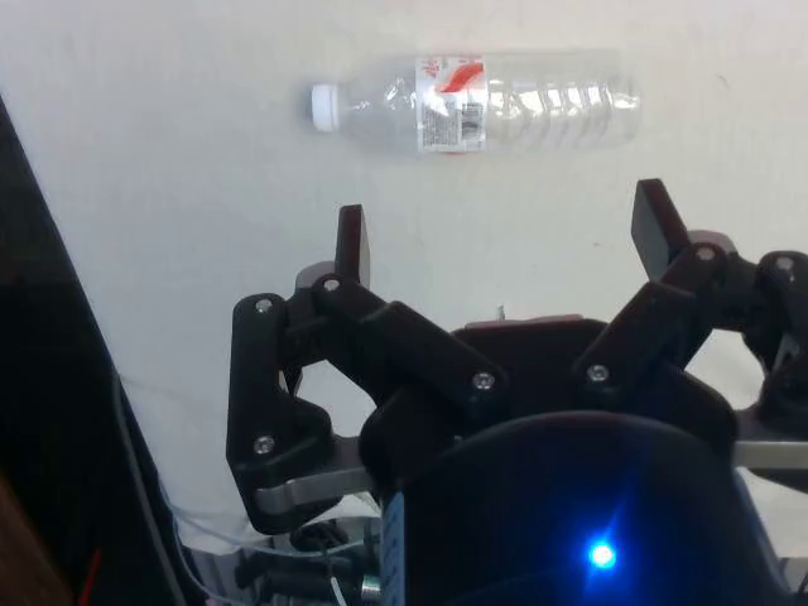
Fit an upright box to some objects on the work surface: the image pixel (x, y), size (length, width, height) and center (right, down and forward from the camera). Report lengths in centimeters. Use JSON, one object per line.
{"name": "clear plastic bottle", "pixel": [573, 100], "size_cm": [23.5, 6.1, 6.5], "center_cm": [5.6, -14.3, 54.5]}

